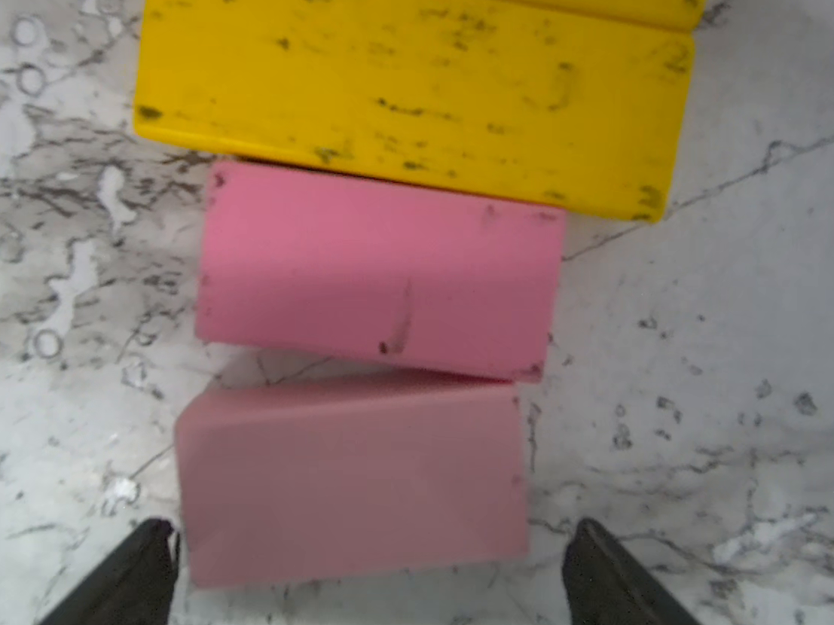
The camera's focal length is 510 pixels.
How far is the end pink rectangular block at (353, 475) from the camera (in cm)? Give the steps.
True span ≈ 5.6 cm
Edges: (180, 492), (522, 459)
Apparent span = √((522 - 180)² + (492 - 459)²) = 344 px
Distance from the camera = focal length × true span / apparent span = 510 × 5.6 / 344 = 8.3 cm
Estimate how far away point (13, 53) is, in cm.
9.6
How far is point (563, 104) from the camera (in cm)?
8.3
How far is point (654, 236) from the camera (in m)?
0.100
